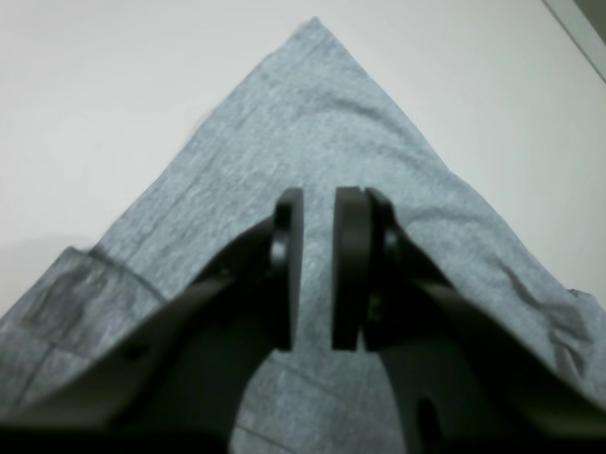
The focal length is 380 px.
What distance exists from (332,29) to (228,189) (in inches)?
7.01

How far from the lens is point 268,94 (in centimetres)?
30.2

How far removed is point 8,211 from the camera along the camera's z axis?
0.761 feet

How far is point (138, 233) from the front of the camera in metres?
0.252

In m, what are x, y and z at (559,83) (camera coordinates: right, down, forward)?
(0.342, -0.192, 0.479)

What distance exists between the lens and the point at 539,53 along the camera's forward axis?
0.466 meters

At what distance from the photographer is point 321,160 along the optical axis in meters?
0.312

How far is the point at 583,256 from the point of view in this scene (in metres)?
0.461

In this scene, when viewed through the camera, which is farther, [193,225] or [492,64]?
[492,64]

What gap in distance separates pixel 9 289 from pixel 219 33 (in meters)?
0.220

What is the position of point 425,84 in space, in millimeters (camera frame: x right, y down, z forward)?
(125, -145, 378)

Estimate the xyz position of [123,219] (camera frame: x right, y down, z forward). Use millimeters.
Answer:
(-112, -5, 250)

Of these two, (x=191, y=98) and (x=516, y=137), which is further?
(x=516, y=137)

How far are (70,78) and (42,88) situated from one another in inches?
0.66

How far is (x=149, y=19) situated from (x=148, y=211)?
13.7 centimetres

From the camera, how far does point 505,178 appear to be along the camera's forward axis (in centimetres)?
41.4

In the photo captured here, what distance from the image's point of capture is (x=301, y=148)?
306 mm

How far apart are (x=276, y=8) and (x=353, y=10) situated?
0.078 meters

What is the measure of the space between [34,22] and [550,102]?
53.5 cm

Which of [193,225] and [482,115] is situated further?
[482,115]

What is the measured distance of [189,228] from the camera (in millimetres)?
265
